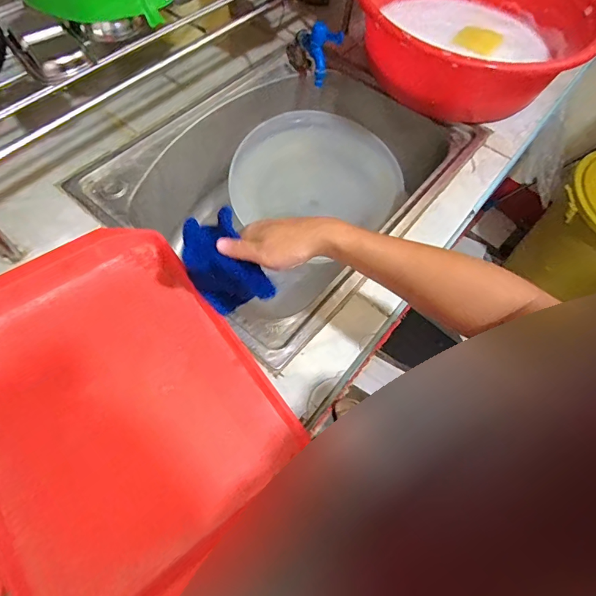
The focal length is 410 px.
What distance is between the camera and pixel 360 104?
83.7 centimetres

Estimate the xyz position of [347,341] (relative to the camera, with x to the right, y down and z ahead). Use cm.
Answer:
(6.3, 5.4, 53.3)

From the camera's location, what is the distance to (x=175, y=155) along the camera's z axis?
2.390ft

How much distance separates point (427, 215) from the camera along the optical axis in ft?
2.113

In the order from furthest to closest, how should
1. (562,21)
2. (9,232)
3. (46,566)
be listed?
(562,21) > (9,232) > (46,566)

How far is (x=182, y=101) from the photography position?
0.734 metres

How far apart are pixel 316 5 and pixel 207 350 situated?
0.823 m

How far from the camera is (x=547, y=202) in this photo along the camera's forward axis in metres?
1.361

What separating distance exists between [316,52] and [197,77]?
232 millimetres

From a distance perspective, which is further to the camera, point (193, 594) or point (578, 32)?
point (578, 32)

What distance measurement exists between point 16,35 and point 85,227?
264mm

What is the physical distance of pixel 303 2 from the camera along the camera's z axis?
891 millimetres

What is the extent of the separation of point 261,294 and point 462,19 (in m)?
0.797

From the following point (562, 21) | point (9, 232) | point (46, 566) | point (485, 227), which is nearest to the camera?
point (46, 566)

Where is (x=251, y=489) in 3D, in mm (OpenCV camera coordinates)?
(-50, 202, 448)

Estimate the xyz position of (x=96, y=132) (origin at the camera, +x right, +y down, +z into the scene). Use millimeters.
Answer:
(-348, -287, 682)

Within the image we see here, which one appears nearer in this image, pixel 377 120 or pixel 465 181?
pixel 465 181

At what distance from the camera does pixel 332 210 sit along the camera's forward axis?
869 mm

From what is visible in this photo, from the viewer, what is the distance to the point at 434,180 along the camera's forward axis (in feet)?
2.230

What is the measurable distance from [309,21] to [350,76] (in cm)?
19.5

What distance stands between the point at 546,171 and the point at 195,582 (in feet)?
4.711

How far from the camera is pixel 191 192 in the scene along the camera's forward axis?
78.2cm
